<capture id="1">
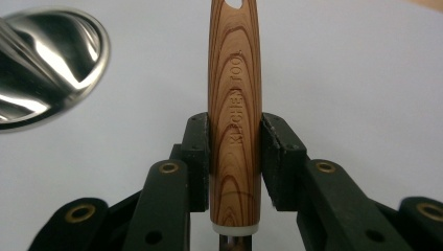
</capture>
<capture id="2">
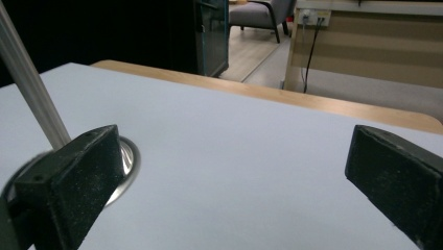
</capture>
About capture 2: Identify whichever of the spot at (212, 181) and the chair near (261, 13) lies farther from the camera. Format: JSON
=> {"estimate": "chair near (261, 13)"}
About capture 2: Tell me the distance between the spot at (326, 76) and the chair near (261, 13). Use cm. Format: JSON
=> {"estimate_cm": 137.0}
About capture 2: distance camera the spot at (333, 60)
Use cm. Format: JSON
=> {"estimate_cm": 135.3}
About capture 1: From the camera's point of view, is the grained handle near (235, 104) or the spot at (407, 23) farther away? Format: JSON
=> {"estimate": "spot at (407, 23)"}
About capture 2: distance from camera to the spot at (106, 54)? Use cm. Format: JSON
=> {"estimate_cm": 119.1}
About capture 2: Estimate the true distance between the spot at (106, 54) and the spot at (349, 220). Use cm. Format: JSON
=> {"estimate_cm": 130.6}
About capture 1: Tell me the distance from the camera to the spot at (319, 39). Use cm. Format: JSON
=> {"estimate_cm": 21.7}
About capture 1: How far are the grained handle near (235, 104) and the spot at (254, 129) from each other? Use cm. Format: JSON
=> {"estimate_cm": 1.3}
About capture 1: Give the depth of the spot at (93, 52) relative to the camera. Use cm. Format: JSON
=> {"estimate_cm": 21.1}
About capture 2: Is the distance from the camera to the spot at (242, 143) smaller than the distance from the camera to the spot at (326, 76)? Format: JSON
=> {"estimate": true}
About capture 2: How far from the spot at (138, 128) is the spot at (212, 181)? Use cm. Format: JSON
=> {"estimate_cm": 16.0}
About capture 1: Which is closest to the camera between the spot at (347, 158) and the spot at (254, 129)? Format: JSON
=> {"estimate": "spot at (254, 129)"}
